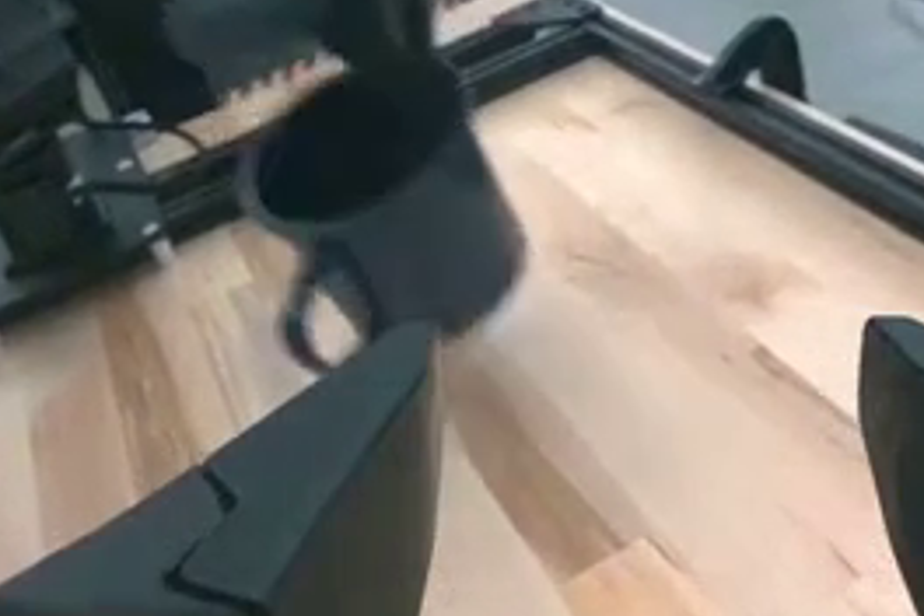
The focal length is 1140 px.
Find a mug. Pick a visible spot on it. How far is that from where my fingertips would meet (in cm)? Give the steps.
Where the fingertips would meet: pixel (652, 356), depth ≈ 10.9 cm
Mug: pixel (372, 232), depth ≈ 44.7 cm
Forward = object depth − fingertip depth = 44.7 − 10.9 = 33.8 cm
Right of the fingertips ≈ -7.7 cm
Down from the fingertips ≈ 0.9 cm
Distance = √(forward² + right² + down²) = √(33.8² + (-7.7)² + 0.9²) = 34.7 cm
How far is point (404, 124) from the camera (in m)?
0.494
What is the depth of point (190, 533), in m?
0.065
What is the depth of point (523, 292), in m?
0.569
